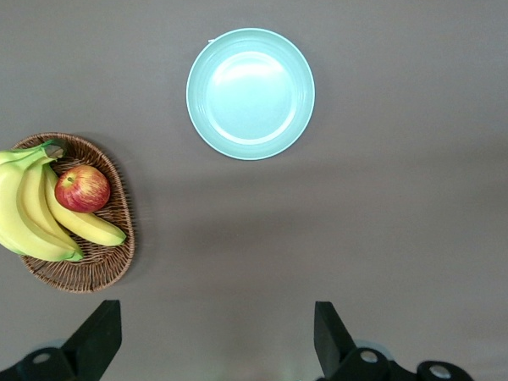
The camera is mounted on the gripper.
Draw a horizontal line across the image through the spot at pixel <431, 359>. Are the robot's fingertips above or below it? above
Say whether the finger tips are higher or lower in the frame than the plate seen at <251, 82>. lower
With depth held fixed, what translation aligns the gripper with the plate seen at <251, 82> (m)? right by 0.028 metres, up by 0.191 metres
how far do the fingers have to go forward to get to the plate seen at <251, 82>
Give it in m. ~0.372 metres
